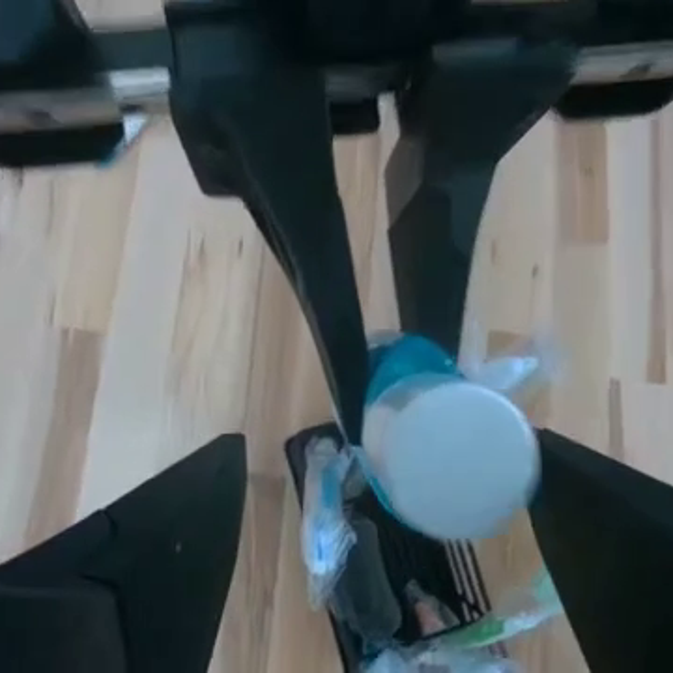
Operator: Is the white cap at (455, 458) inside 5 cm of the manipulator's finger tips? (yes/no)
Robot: Yes.
